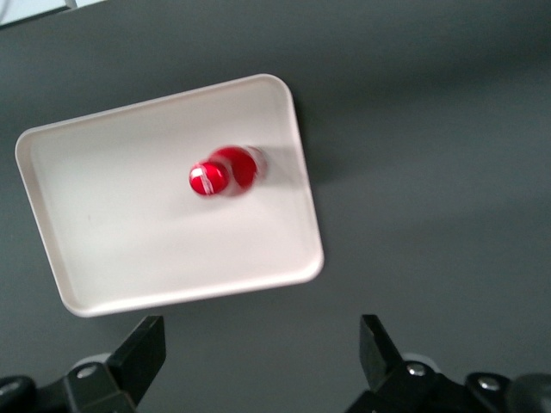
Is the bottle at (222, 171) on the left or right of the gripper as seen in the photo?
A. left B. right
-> A
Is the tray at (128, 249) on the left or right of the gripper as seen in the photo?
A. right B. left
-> B
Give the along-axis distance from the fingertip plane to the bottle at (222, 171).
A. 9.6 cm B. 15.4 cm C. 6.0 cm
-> B
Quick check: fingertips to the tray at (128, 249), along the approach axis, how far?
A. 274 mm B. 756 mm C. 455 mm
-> A
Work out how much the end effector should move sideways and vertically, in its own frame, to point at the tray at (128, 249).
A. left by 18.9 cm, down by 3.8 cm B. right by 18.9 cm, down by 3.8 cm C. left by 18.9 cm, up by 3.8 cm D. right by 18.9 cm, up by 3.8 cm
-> A
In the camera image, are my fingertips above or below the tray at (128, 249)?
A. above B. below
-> B
